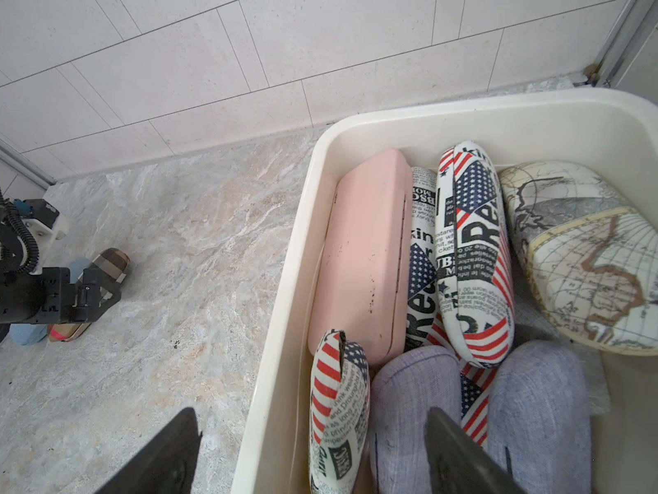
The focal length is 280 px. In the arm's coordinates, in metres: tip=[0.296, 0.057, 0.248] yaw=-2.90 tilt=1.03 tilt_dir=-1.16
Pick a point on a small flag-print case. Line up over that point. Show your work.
Small flag-print case: pixel (339, 406)
Spot straight below the gripper: (326, 425)
Offset right in the picture ≈ 0.006 m
Offset up in the picture ≈ 0.006 m
Picture right, in the arm's axes = (cos(yaw), sin(yaw)) = (cos(-2.90), sin(-2.90)) = (-0.971, -0.239)
Picture up, in the arm's axes = (-sin(yaw), cos(yaw)) = (0.239, -0.971)
Move = offset right · picture right + offset up · picture up = 0.006 · (-0.971, -0.239) + 0.006 · (0.239, -0.971) = (-0.004, -0.007) m
Goal = tip + move = (0.296, 0.057) + (-0.004, -0.007) = (0.292, 0.050) m
Length of the move = √((-0.004)² + (-0.007)²) = 0.008 m
Lined up already (within 0.02 m)? 0.008 < 0.02, so yes
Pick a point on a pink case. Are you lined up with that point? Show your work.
Pink case: pixel (360, 256)
Spot straight below the gripper: (326, 425)
Offset right in the picture ≈ 0.019 m
Offset up in the picture ≈ 0.101 m
Picture right, in the arm's axes = (cos(yaw), sin(yaw)) = (cos(-2.90), sin(-2.90)) = (-0.971, -0.239)
Picture up, in the arm's axes = (-sin(yaw), cos(yaw)) = (0.239, -0.971)
Move = offset right · picture right + offset up · picture up = 0.019 · (-0.971, -0.239) + 0.101 · (0.239, -0.971) = (0.006, -0.103) m
Goal = tip + move = (0.296, 0.057) + (0.006, -0.103) = (0.302, -0.046) m
Length of the move = √(0.006² + (-0.103)²) = 0.103 m
Lined up (within 0.02 m)? 0.103 ≥ 0.02, so no
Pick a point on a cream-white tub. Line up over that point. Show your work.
Cream-white tub: pixel (295, 256)
Spot straight below the gripper: (326, 425)
Offset right in the picture ≈ -0.027 m
Offset up in the picture ≈ 0.103 m
Picture right, in the arm's axes = (cos(yaw), sin(yaw)) = (cos(-2.90), sin(-2.90)) = (-0.971, -0.239)
Picture up, in the arm's axes = (-sin(yaw), cos(yaw)) = (0.239, -0.971)
Move = offset right · picture right + offset up · picture up = -0.027 · (-0.971, -0.239) + 0.103 · (0.239, -0.971) = (0.051, -0.094) m
Goal = tip + move = (0.296, 0.057) + (0.051, -0.094) = (0.347, -0.037) m
Length of the move = √(0.051² + (-0.094)²) = 0.107 m
Lined up already (within 0.02 m)? 0.107 ≥ 0.02, so no
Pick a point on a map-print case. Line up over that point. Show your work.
Map-print case: pixel (599, 256)
Spot straight below the gripper: (326, 425)
Offset right in the picture ≈ 0.146 m
Offset up in the picture ≈ 0.075 m
Picture right, in the arm's axes = (cos(yaw), sin(yaw)) = (cos(-2.90), sin(-2.90)) = (-0.971, -0.239)
Picture up, in the arm's axes = (-sin(yaw), cos(yaw)) = (0.239, -0.971)
Move = offset right · picture right + offset up · picture up = 0.146 · (-0.971, -0.239) + 0.075 · (0.239, -0.971) = (-0.124, -0.108) m
Goal = tip + move = (0.296, 0.057) + (-0.124, -0.108) = (0.172, -0.051) m
Length of the move = √((-0.124)² + (-0.108)²) = 0.164 m
Lined up already (within 0.02 m)? 0.164 ≥ 0.02, so no
